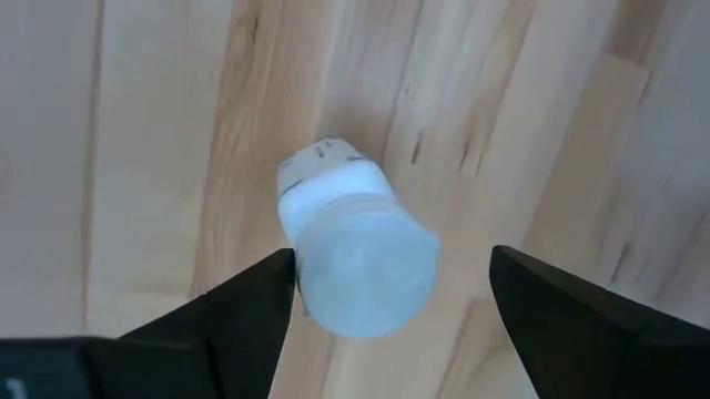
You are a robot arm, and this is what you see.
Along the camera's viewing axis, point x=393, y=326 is 10.3 cm out.
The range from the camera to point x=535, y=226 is 20.9 cm.
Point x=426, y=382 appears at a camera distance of 22.8 cm.
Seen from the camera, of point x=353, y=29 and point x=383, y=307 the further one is point x=353, y=29.
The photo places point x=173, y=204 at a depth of 16.1 cm.
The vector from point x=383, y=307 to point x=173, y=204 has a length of 11.2 cm.
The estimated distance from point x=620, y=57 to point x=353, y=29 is 14.4 cm.
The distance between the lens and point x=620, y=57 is 18.7 cm.
